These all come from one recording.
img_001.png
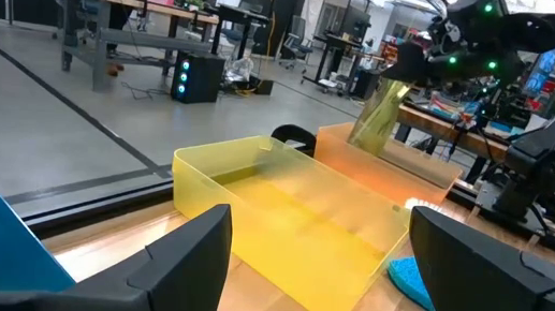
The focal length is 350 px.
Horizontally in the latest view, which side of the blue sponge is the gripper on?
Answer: left
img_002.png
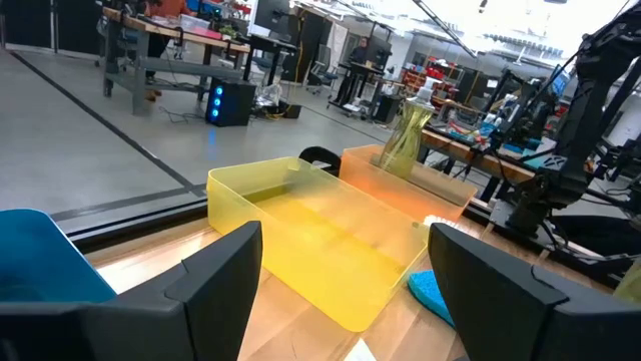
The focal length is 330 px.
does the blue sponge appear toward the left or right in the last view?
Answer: right
